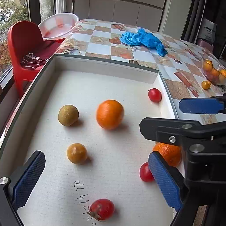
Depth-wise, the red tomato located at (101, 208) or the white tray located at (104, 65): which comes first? red tomato
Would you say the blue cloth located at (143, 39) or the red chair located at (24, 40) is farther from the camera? red chair
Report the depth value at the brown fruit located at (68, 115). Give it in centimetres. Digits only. 15.6
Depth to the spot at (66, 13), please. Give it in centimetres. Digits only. 95.6
